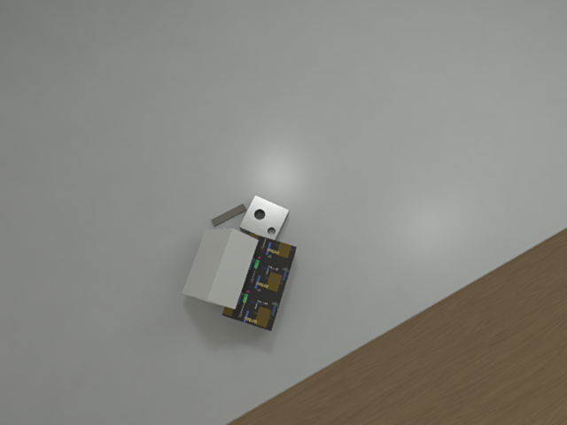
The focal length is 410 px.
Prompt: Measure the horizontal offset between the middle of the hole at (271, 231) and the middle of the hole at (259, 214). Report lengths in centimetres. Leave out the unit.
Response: 3

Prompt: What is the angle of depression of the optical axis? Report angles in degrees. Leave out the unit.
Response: 73

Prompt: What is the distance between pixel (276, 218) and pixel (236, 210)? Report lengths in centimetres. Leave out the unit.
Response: 7

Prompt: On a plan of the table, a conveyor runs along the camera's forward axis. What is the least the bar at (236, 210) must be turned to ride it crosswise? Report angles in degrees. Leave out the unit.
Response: 29

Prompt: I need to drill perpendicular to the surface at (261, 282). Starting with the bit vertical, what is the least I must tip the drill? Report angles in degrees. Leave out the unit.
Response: 0

